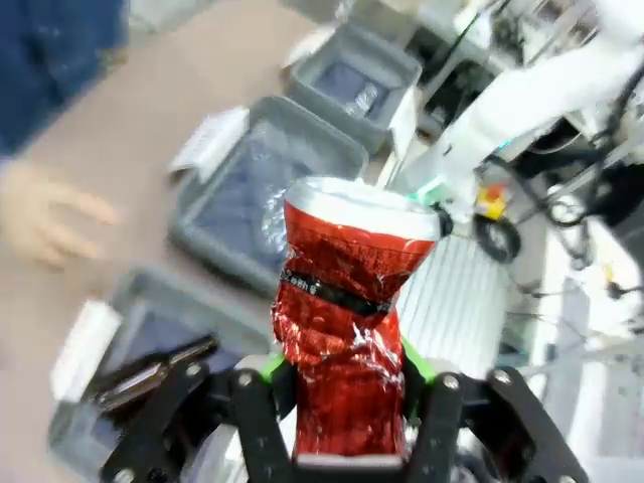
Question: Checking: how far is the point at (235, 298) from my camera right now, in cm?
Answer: About 54.2 cm from the camera.

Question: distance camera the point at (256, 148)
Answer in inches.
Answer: Somewhere near 25.1 in.

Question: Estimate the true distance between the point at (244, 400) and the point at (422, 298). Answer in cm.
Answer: roughly 76.9 cm

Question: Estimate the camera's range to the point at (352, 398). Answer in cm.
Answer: Approximately 11.7 cm.

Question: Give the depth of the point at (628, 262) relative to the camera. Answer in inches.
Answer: It's about 40.7 in away.

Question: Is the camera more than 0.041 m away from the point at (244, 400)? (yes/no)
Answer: yes

